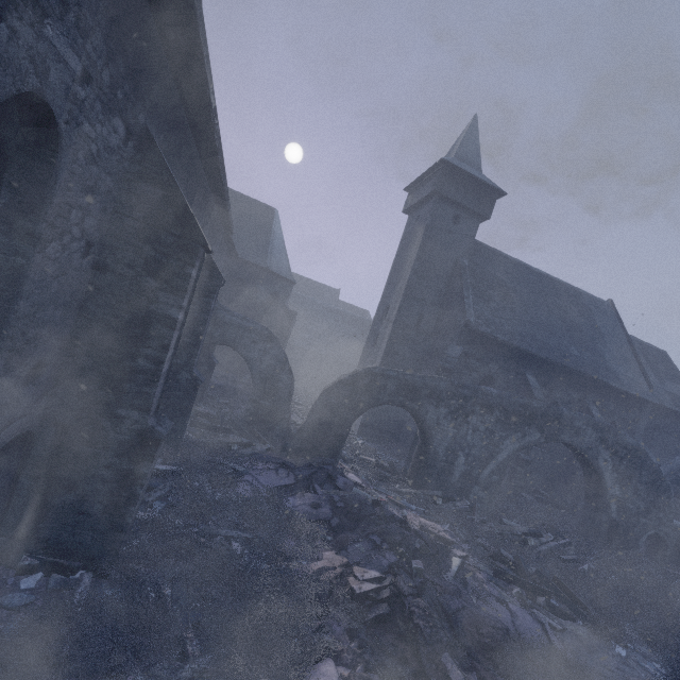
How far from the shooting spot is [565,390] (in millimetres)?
18141

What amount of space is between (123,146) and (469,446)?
12.6 m

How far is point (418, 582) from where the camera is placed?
6277 millimetres

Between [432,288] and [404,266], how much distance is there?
7.01 feet

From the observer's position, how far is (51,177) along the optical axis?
10.7ft

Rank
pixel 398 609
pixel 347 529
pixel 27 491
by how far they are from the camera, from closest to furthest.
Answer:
pixel 27 491 < pixel 398 609 < pixel 347 529

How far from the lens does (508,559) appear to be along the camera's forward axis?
9094 mm

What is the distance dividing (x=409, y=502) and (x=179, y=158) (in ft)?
37.8

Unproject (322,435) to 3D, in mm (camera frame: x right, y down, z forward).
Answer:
(-586, 3177, 11359)

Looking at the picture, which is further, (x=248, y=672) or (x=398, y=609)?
(x=398, y=609)

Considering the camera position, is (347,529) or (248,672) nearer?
(248,672)

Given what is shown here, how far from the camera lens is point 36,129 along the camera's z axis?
3.13 m

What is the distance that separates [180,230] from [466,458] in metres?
11.7

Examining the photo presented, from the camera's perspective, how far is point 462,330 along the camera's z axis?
1642 cm

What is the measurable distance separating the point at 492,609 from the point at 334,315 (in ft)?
124

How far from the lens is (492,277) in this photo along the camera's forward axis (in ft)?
63.9

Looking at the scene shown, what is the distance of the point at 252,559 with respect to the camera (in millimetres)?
5695

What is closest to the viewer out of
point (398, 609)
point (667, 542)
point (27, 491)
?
point (27, 491)

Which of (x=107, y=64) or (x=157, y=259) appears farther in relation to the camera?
(x=157, y=259)

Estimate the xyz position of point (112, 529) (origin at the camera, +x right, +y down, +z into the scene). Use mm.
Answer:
(-3268, 2719, 4875)

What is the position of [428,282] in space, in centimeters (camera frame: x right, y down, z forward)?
(484, -316, 1853)

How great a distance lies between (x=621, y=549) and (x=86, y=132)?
19803 millimetres

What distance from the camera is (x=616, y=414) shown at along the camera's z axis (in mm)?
19125
